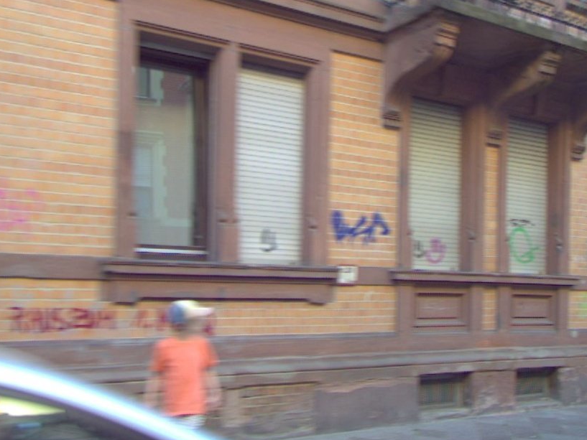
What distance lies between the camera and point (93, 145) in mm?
5734

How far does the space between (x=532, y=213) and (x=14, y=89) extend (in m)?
6.40

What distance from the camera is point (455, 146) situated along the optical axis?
837 centimetres

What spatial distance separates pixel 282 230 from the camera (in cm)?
695

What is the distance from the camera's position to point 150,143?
6840 millimetres

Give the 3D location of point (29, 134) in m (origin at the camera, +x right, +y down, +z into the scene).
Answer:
(-2.06, -0.63, 5.47)

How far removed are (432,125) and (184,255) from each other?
3.49m

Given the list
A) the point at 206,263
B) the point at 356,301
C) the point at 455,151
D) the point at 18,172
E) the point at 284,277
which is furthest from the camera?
the point at 455,151

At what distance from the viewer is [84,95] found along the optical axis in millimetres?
5763

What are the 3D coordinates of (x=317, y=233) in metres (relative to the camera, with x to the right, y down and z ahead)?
(0.22, 0.13, 6.94)

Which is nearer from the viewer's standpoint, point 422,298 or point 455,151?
point 422,298

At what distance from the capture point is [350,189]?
7237mm

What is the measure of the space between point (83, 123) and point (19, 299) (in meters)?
1.46

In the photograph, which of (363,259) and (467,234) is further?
(467,234)

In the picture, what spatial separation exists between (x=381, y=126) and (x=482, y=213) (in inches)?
68.3

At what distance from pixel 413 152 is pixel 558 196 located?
7.72 ft

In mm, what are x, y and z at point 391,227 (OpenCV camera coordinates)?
(1015, 90, 7509)

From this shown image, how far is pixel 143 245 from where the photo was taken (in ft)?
20.3

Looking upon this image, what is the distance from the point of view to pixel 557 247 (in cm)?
908

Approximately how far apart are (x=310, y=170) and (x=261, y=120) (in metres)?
0.66

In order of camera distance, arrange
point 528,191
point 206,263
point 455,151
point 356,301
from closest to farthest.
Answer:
point 206,263, point 356,301, point 455,151, point 528,191

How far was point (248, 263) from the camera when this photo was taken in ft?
21.0

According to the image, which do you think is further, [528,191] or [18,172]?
[528,191]
